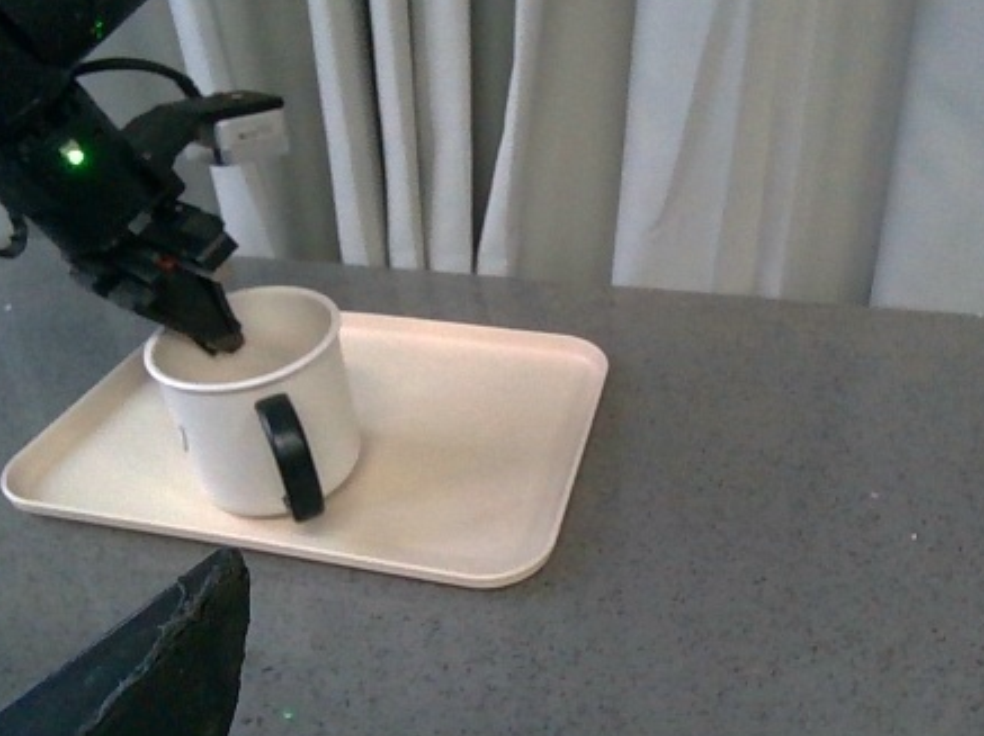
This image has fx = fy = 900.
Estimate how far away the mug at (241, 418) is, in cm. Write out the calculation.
True size ≈ 8.8 cm
Edge pixels: (184, 445), (345, 371)
Apparent size = √((345 − 184)² + (445 − 371)²) = 177 px
Depth = focal length × true size / apparent size = 900 × 8.8 / 177 = 44.7 cm
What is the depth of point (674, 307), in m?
0.675
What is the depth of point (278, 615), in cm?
41.2
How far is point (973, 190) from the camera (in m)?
0.580
